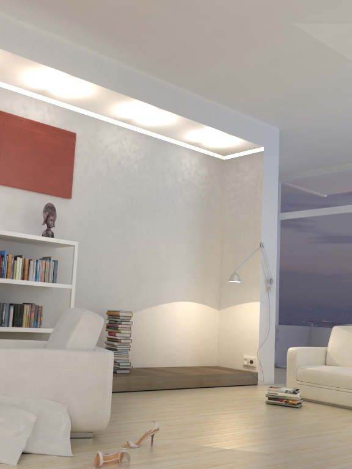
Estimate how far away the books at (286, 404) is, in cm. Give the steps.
Opposite edges: (266, 403), (302, 404)
Physical size ≈ 36.9 cm
Size in the image = √((302 − 266)² + (404 − 403)²) = 36 px
Focal length ≈ 540 px
Distance from the camera = focal length × physical size / size in the image = 540 × 36.9 / 36 = 553.5 cm
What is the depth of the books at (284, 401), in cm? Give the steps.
Opposite edges: (265, 401), (303, 402)
Physical size ≈ 38.7 cm
Size in the image = √((303 − 265)² + (402 − 401)²) = 38 px
Distance from the camera = focal length × physical size / size in the image = 540 × 38.7 / 38 = 549.9 cm
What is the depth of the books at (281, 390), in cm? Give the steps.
Opposite edges: (267, 388), (299, 391)
Physical size ≈ 32.7 cm
Size in the image = √((299 − 267)² + (391 − 388)²) = 32 px
Distance from the camera = focal length × physical size / size in the image = 540 × 32.7 / 32 = 551.8 cm
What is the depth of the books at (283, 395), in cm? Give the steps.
Opposite edges: (265, 395), (301, 396)
Physical size ≈ 37.2 cm
Size in the image = √((301 − 265)² + (396 − 395)²) = 36 px
Distance from the camera = focal length × physical size / size in the image = 540 × 37.2 / 36 = 558.0 cm
